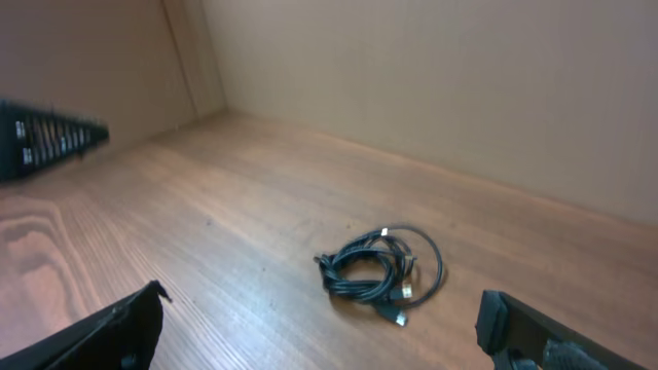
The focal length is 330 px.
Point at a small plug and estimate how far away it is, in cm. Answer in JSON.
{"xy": [389, 311], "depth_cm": 40.8}
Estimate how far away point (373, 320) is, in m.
0.41
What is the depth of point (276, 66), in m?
0.87
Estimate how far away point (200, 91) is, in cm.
102.0
